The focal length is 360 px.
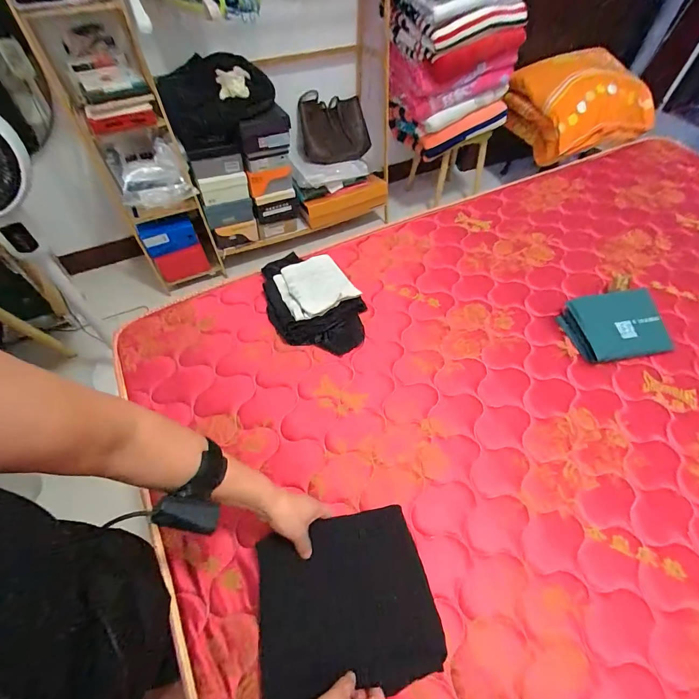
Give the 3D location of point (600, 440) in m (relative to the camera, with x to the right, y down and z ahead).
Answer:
(0.471, 0.170, 0.673)

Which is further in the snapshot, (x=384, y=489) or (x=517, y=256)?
(x=517, y=256)

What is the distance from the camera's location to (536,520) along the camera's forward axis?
59.8 centimetres

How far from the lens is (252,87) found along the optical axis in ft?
4.40

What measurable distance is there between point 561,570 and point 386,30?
222.7 centimetres

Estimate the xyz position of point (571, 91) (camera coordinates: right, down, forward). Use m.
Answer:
(1.104, -1.284, 1.783)

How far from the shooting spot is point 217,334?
812 millimetres

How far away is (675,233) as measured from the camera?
3.323ft

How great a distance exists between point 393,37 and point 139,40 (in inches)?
42.66

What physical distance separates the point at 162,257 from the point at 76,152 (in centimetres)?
48.6

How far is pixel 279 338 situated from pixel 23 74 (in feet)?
6.62

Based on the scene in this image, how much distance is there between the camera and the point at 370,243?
1008 millimetres

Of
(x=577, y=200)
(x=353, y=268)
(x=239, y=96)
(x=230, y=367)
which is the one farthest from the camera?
(x=239, y=96)

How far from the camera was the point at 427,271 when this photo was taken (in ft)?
3.06

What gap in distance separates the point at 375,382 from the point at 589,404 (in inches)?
16.76

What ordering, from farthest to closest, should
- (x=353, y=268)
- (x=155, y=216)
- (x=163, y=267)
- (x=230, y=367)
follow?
(x=163, y=267) > (x=155, y=216) > (x=353, y=268) > (x=230, y=367)

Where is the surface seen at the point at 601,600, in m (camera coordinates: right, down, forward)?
(0.376, 0.374, 0.535)

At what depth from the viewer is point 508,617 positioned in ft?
1.70

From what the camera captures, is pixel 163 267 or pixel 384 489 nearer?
pixel 384 489

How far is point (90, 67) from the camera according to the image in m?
1.16

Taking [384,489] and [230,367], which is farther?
[230,367]

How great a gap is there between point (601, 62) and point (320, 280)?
2.03m

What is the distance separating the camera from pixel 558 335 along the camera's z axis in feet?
2.64
